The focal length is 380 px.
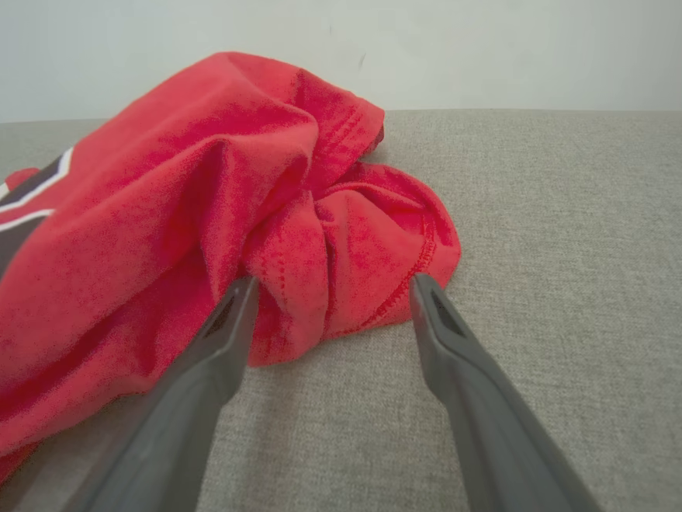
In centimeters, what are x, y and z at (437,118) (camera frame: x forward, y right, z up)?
(30.4, 7.8, 10.9)

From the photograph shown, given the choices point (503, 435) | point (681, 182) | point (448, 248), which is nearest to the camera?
point (503, 435)

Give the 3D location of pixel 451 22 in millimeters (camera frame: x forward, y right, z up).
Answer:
(410, 119, 249)

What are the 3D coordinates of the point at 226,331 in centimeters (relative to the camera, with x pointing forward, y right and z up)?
(8.9, -2.7, -1.8)

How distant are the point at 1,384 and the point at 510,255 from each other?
0.591ft

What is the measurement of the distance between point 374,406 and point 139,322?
0.262 feet

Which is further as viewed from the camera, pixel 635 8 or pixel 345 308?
pixel 635 8

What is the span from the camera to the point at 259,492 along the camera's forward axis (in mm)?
109

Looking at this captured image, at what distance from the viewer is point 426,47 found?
43.0 centimetres

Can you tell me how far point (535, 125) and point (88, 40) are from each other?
1.875ft

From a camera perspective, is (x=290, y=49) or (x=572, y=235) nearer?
(x=572, y=235)

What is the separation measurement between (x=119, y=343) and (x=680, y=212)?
0.243 meters

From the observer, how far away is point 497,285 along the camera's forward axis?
15.2cm

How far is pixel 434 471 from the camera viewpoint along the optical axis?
106mm

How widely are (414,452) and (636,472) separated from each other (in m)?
0.063

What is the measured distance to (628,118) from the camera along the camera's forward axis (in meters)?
0.266

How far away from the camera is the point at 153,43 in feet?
1.631

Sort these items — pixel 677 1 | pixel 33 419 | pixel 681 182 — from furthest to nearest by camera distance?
pixel 677 1, pixel 681 182, pixel 33 419

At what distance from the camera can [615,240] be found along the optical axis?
0.539 ft

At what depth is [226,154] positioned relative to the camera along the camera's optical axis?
10.8 cm

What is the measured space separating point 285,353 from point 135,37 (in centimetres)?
54.4

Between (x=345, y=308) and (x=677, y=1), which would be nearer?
(x=345, y=308)

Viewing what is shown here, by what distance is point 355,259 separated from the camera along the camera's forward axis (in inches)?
5.39
